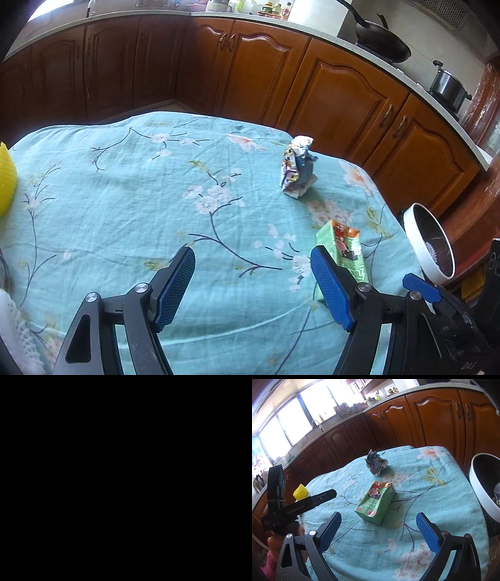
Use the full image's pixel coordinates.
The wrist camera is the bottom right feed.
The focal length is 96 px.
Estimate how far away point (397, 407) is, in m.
0.647
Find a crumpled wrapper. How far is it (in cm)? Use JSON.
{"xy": [376, 462], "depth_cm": 26.6}
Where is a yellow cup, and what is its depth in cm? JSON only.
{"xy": [301, 493], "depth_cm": 39.5}
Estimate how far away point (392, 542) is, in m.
0.135
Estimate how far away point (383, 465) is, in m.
0.275
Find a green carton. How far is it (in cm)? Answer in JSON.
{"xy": [376, 501], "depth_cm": 17.4}
